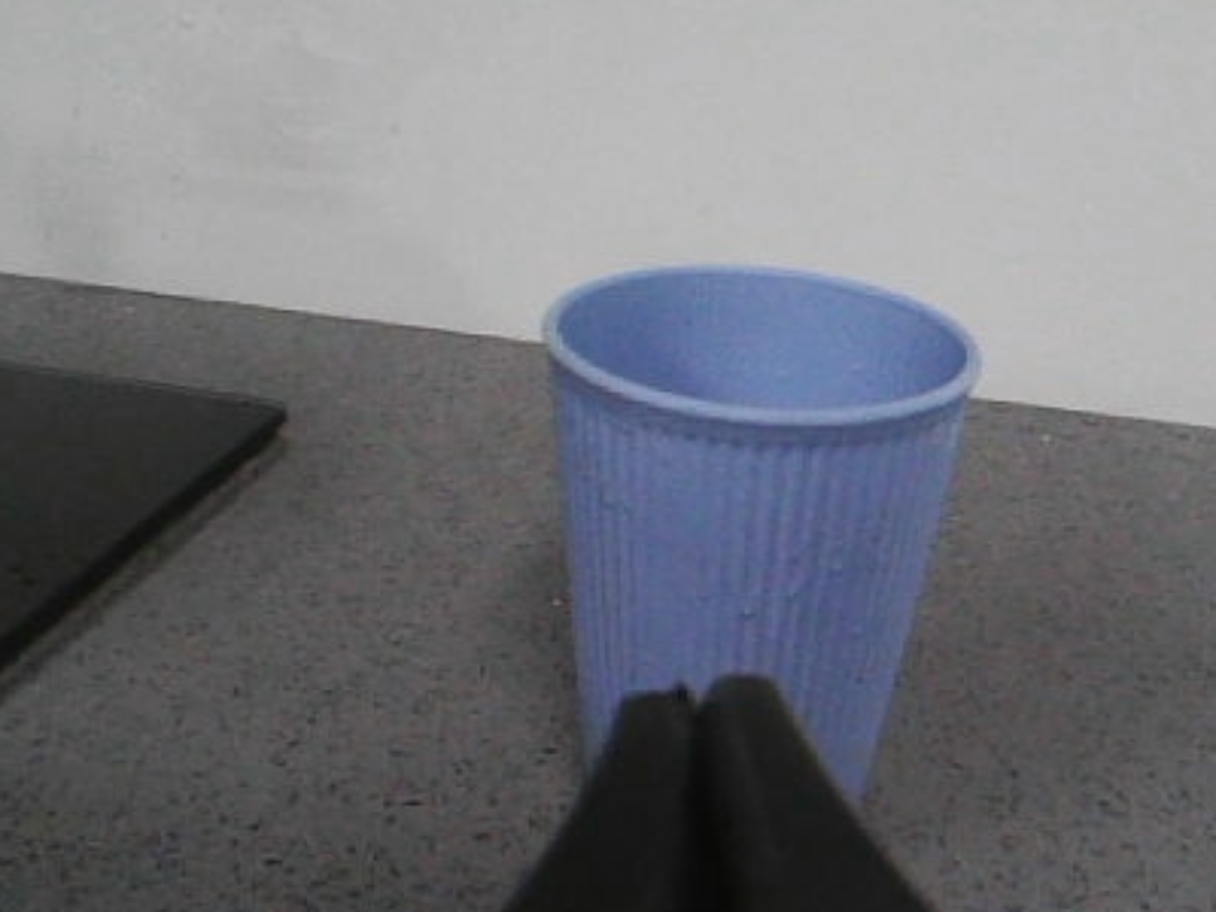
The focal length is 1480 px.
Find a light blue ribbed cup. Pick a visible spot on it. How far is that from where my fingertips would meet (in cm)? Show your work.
Where the fingertips would meet: at (716, 794), depth ≈ 11.7 cm
Light blue ribbed cup: at (752, 421), depth ≈ 23.8 cm
Forward = object depth - fingertip depth = 23.8 - 11.7 = 12.1 cm
Right of the fingertips ≈ 0.6 cm
Down from the fingertips ≈ -2.7 cm
Straight-line distance = sqrt(forward^2 + right^2 + down^2) = sqrt(12.1^2 + 0.6^2 + (-2.7)^2) = 12.4 cm
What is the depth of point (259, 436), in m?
0.466
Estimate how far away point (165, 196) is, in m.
0.589
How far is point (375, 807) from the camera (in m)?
0.308
